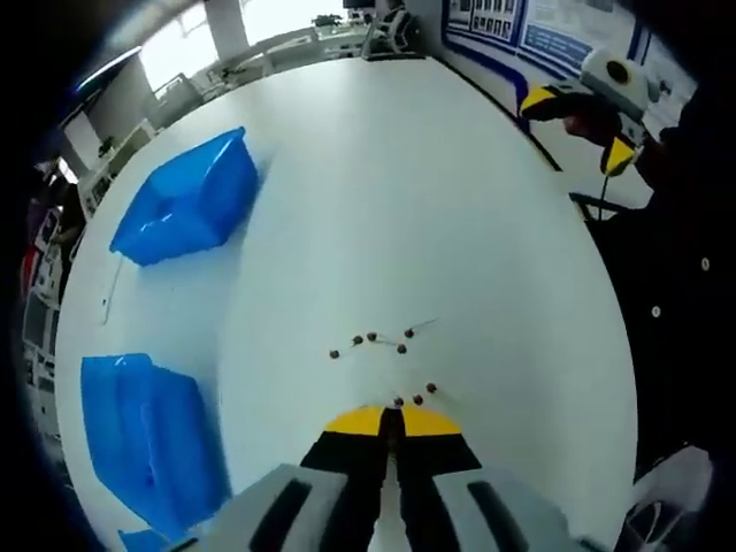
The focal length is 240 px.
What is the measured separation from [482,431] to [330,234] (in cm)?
16.6

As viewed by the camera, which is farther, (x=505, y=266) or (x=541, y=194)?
(x=541, y=194)

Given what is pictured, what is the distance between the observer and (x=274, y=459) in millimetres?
113

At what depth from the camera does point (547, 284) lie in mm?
152

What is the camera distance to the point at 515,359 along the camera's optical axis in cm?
13.3

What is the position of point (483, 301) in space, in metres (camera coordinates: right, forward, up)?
(0.064, 0.148, -0.003)

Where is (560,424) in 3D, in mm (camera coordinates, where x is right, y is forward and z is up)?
(118, 114, -85)

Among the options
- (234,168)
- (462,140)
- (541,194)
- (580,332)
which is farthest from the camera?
(462,140)

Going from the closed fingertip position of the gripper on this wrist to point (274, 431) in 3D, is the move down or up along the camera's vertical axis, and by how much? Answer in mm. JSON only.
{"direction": "down", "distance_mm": 31}

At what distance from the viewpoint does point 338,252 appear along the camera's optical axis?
164 mm

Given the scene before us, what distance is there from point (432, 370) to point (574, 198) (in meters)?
0.24

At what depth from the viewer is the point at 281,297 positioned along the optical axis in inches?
5.99

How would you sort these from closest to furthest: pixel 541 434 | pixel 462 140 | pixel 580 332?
pixel 541 434
pixel 580 332
pixel 462 140

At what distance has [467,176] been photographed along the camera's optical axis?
19.3 cm

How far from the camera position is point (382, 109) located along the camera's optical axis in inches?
9.80

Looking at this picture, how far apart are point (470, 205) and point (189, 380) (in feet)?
0.83

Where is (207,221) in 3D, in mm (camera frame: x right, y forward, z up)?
(-136, 143, 59)

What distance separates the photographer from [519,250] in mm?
163

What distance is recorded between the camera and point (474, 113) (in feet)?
0.82

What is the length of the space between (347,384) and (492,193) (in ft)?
0.62

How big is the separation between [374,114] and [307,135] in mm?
89

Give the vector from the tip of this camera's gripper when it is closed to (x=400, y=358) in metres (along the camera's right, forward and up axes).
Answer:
(0.012, 0.013, 0.016)

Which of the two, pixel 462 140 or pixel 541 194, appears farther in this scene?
pixel 462 140

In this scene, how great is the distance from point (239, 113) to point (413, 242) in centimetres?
44.2

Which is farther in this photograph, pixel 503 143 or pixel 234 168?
pixel 503 143

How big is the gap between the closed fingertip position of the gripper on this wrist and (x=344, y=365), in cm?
2.6

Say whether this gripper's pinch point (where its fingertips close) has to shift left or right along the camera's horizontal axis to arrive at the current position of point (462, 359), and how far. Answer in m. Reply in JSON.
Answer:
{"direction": "right", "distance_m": 0.049}
